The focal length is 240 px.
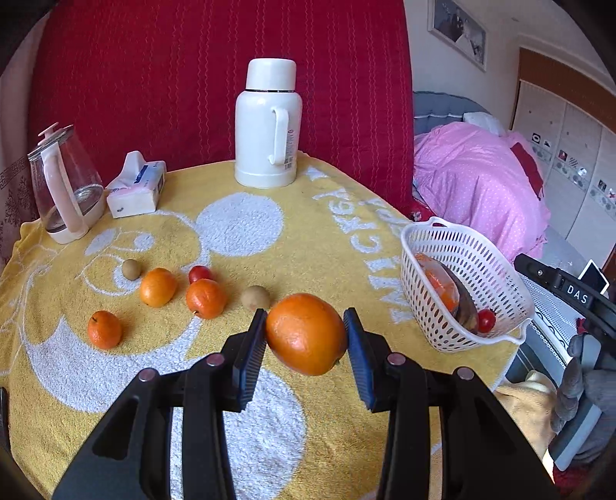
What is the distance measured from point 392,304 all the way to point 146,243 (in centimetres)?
32.7

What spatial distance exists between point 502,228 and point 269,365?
1091mm

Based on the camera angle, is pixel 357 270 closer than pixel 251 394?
No

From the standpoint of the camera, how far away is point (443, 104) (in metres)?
1.25

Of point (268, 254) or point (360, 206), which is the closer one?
point (268, 254)

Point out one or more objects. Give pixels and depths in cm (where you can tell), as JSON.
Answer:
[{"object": "glass kettle", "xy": [66, 189]}, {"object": "red tomato", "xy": [199, 273], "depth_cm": 23.5}, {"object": "tissue pack", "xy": [135, 189], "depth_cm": 30.8}, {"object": "white thermos", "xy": [270, 123], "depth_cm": 34.6}, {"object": "white basket", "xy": [497, 269], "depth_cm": 24.2}]

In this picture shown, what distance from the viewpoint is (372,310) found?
248mm

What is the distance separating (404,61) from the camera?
82.5cm

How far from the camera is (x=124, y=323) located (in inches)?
7.62

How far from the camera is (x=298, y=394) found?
0.17 m

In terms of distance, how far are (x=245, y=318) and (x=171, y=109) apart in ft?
2.47

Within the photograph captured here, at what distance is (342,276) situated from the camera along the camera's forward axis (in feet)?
0.93

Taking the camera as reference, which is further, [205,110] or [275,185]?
[205,110]

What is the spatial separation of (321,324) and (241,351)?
3.7 centimetres

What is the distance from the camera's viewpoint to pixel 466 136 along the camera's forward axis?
3.536 ft

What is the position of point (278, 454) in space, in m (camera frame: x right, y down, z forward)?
(-0.020, 0.154, 0.133)

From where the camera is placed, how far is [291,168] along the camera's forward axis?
43.8 centimetres

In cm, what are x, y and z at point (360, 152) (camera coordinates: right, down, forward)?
(24.0, -44.0, 94.1)
